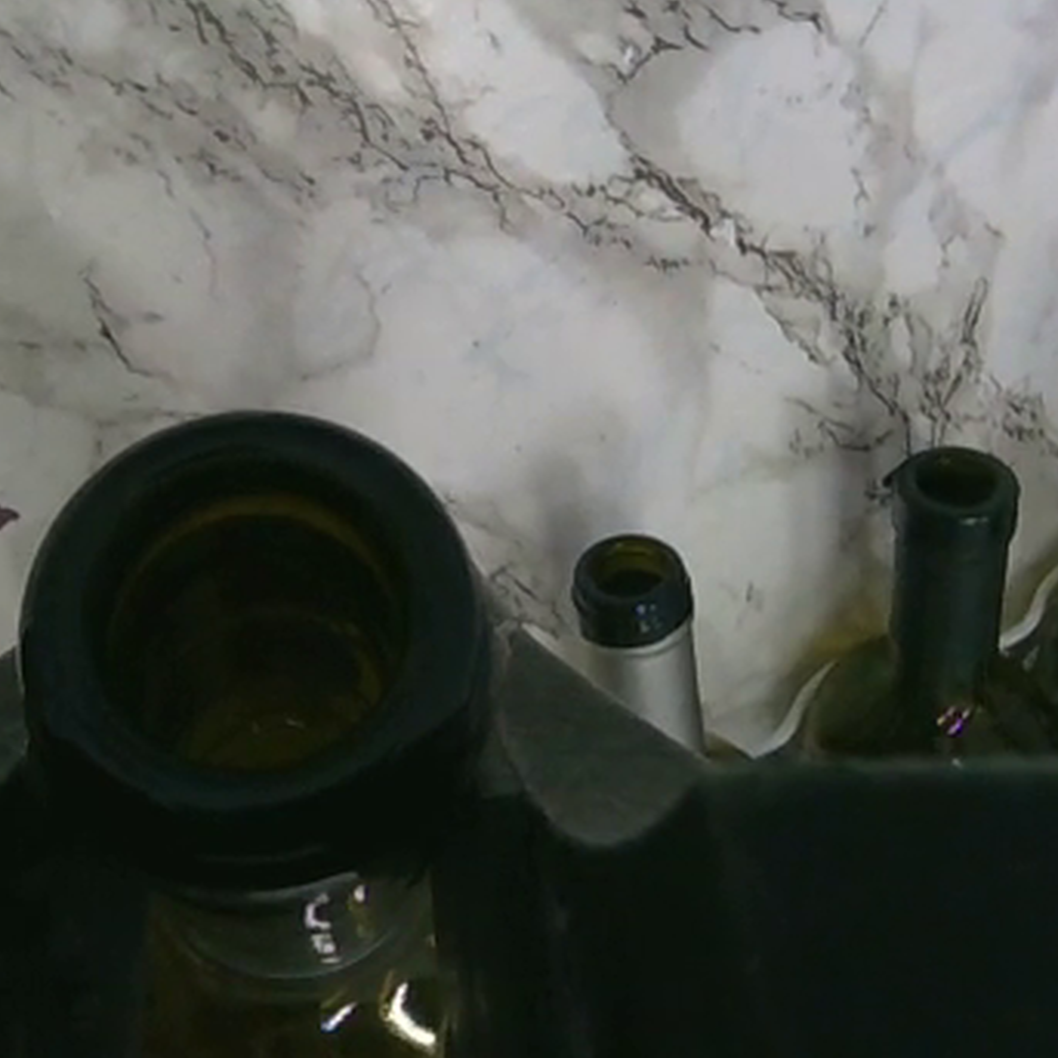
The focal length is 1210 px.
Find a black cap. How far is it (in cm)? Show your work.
Position in the image: (630, 578)
Edges: (572, 590), (689, 590)
Span in pixels = 689 - 572 = 117 px
True span ≈ 2.8 cm
Distance from the camera = focal length × true span / span in pixels = 1210 × 2.8 / 117 = 29.0 cm
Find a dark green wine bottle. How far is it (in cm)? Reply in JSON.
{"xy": [933, 692], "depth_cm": 34.0}
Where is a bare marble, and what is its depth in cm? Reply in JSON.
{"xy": [664, 84], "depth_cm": 27.1}
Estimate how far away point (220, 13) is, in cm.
23.2
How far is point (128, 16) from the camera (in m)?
0.227
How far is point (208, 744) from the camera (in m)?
0.134
